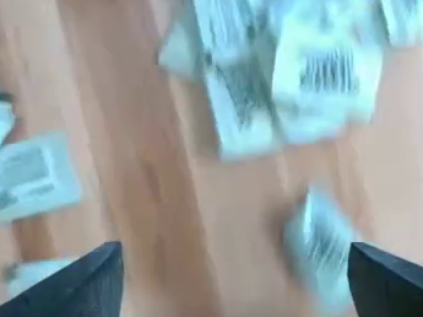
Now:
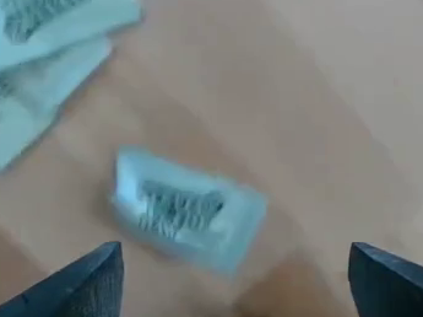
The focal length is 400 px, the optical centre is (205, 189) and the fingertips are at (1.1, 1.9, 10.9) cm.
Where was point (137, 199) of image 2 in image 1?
[308, 231]
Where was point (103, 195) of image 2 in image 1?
[283, 219]
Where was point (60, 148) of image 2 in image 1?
[275, 169]
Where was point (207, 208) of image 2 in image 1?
[343, 254]
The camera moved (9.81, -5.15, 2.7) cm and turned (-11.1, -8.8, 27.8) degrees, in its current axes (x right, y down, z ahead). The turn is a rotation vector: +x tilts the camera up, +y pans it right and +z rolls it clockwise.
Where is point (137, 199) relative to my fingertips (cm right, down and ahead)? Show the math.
Match in image 1: (308, 231)
Lens distortion: small
With the camera's turn undone = (308, 231) rotated by (11.1, 8.8, -27.8) degrees = (365, 84)
Disparity in x = 365 - 137 = 228 px
Pixels from centre = 365 - 205 = 160 px
Depth = (focal length * move right - pixels from centre * move ahead) / disparity = (400 * 9.81 - 160 * 2.7) / 228 = (3924 - 432) / 228 = 3492 / 228 = 15.3 cm
Right of the camera = (x - centre x) * depth / focal length = (137 - 205) * 15.3 / 400 = -2.6 cm
Down from the camera = (y - centre y) * depth / focal length = (199 - 189) * 15.3 / 400 = 0.4 cm
Offset = (right, down, depth) - fingertips = (-2.6, 0.4, 15.3) - (1.1, 1.9, 10.9) = (-3.7, -1.5, 4.4) cm
Between the fingers? no
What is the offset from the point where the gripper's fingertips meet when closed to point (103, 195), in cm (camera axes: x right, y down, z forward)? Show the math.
Match in image 1: (283, 219)
Lens distortion: small
With the camera's turn undone = (283, 219) rotated by (11.1, 8.8, -27.8) degrees = (335, 86)
Disparity in x = 335 - 103 = 232 px
Pixels from centre = 335 - 205 = 130 px
Depth = (focal length * move right - pixels from centre * move ahead) / disparity = (400 * 9.81 - 130 * 2.7) / 232 = (3924 - 351) / 232 = 3573 / 232 = 15.4 cm
Right of the camera = (x - centre x) * depth / focal length = (103 - 205) * 15.4 / 400 = -3.9 cm
Down from the camera = (y - centre y) * depth / focal length = (195 - 189) * 15.4 / 400 = 0.2 cm
Offset = (right, down, depth) - fingertips = (-3.9, 0.2, 15.4) - (1.1, 1.9, 10.9) = (-5.0, -1.7, 4.5) cm
Between the fingers? no
